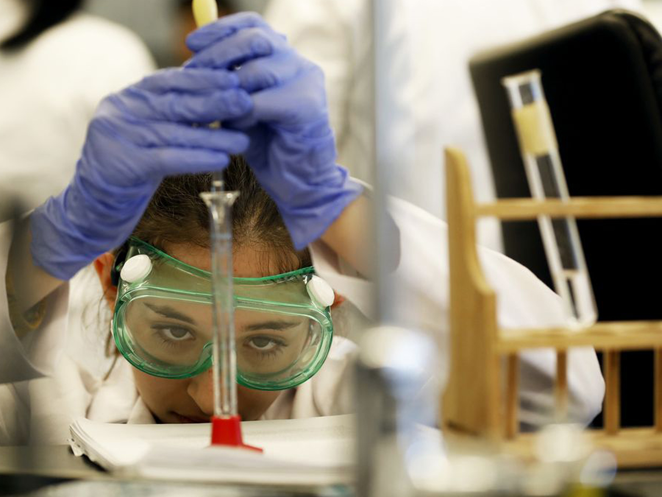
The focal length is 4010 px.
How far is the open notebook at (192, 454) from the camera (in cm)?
223.1
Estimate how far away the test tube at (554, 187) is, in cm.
222.1
